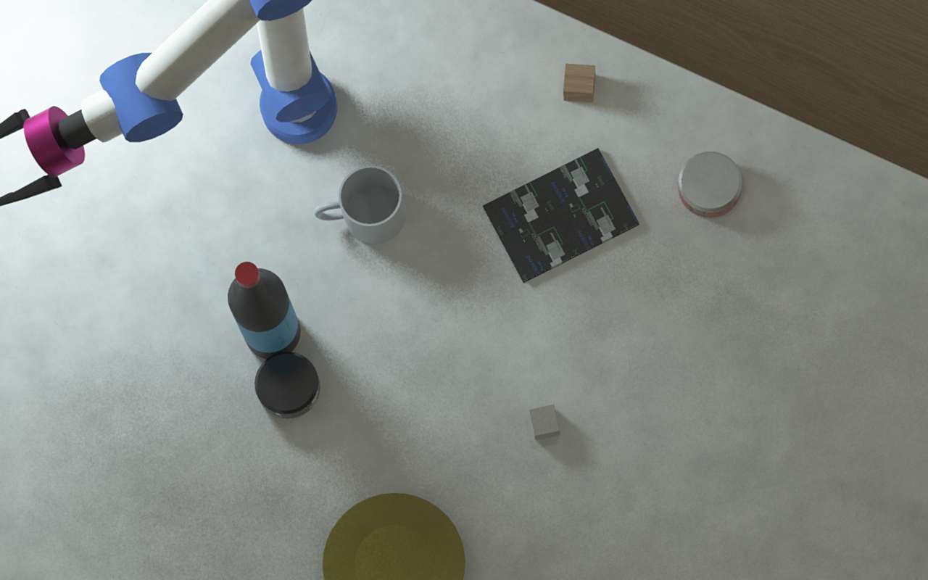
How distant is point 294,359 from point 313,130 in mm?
320

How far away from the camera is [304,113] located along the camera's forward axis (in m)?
4.407

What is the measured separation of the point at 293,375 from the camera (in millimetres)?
4382

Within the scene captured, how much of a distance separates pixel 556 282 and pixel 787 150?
36.1cm

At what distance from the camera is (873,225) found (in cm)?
443.0

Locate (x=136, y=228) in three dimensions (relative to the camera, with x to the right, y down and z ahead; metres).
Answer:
(-0.443, -0.083, 4.482)

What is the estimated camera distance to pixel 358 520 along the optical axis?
4350 mm

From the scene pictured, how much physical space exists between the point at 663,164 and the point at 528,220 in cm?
19.8

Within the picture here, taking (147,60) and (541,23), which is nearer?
(147,60)

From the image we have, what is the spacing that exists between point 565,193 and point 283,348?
433mm

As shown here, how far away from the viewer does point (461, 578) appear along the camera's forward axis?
14.171 ft

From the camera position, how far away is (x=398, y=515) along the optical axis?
4352 mm

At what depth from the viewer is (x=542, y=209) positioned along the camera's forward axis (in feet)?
14.599

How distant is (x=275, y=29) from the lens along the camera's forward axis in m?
4.128

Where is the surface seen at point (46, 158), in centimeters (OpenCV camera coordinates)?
(-52.6, -16.6, 417.0)

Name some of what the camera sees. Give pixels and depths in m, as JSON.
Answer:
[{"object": "can", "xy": [710, 184], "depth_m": 4.420}, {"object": "mug", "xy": [368, 205], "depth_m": 4.469}]
